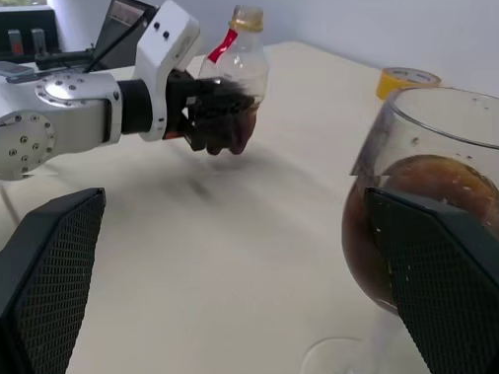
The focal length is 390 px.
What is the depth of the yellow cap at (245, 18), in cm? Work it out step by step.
Physical size ≈ 2.9 cm
Edges: (231, 17), (263, 20)
Size in pixels = √((263 - 231)² + (20 - 17)²) = 32 px
Distance = focal length · physical size / size in pixels = 390 · 2.9 / 32 = 35.3 cm
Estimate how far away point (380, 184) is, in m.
0.163
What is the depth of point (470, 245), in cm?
6.8
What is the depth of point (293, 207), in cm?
38.1
